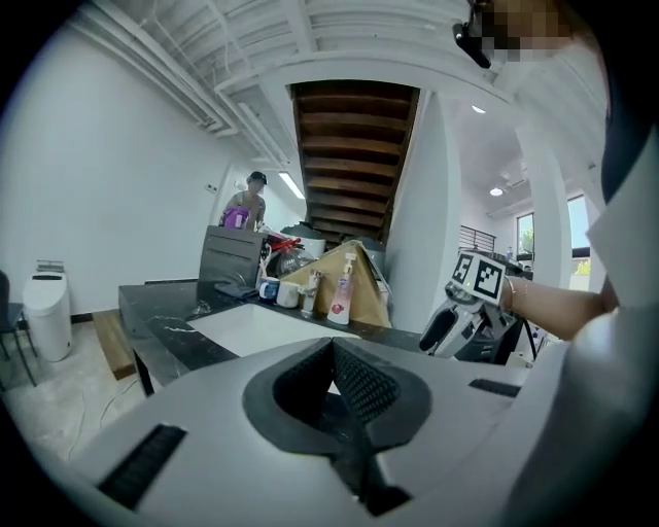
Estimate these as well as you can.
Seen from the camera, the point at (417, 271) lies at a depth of 42.0 inches.
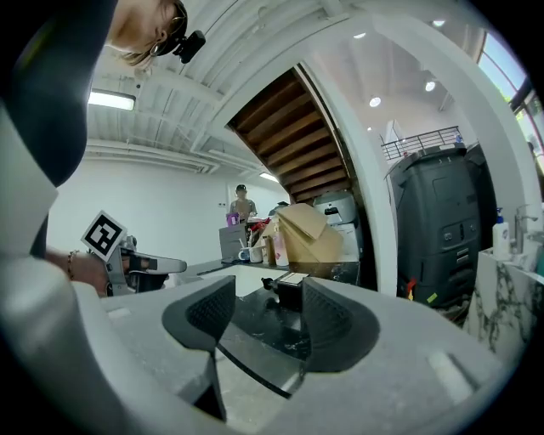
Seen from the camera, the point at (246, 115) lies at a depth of 62.9 inches.
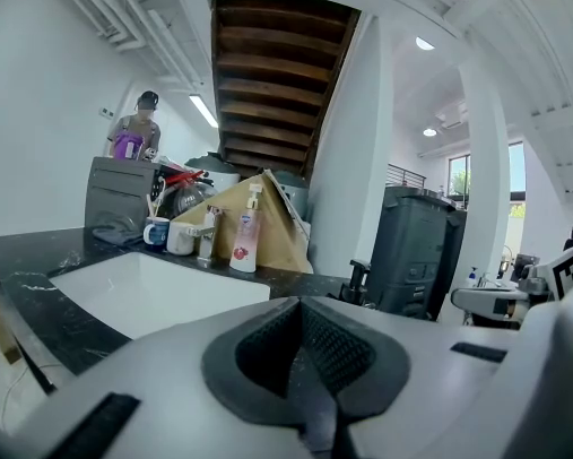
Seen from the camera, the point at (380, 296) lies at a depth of 35.2 inches.
